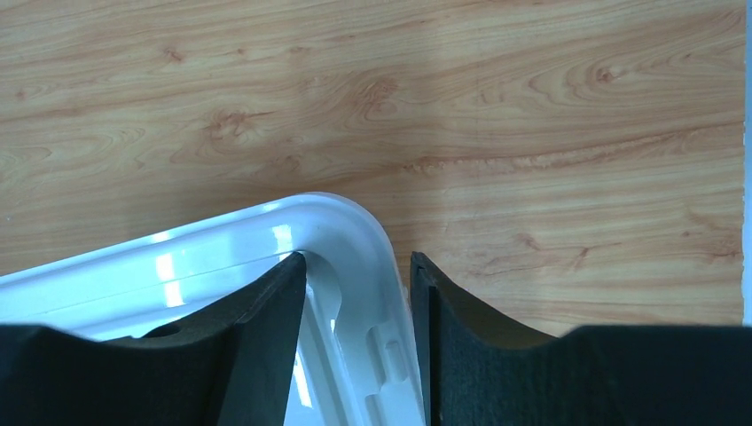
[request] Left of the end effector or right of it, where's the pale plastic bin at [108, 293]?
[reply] left
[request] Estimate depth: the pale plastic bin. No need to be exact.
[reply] around 6in
